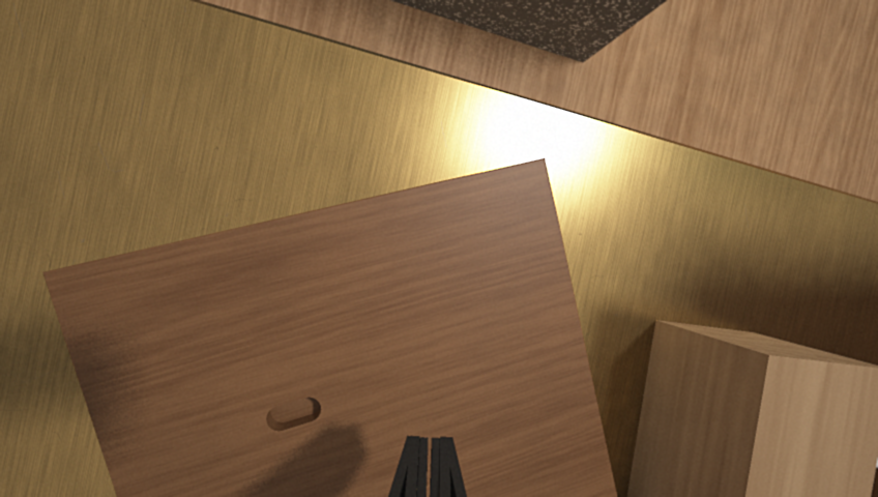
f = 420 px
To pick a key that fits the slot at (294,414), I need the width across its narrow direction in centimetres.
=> 1
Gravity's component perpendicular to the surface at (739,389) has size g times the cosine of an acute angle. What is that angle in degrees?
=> 90
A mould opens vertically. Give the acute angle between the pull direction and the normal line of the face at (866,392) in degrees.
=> 0
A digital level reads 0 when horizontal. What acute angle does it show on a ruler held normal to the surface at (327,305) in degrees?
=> 90
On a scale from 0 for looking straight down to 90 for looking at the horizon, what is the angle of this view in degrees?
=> 11
